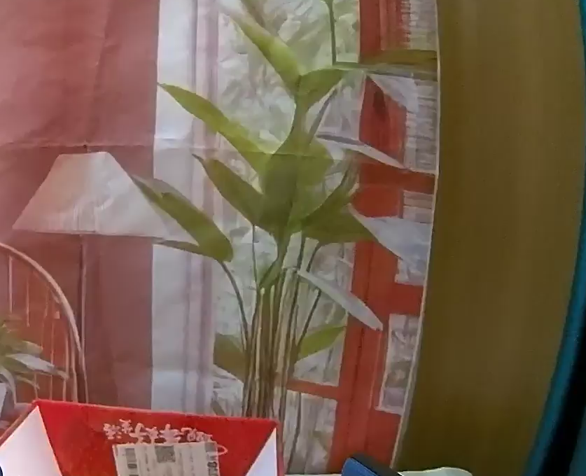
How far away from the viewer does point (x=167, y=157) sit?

734 millimetres

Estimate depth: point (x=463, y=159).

737 millimetres

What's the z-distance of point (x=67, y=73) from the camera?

715 millimetres

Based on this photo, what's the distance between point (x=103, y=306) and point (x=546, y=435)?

760 millimetres

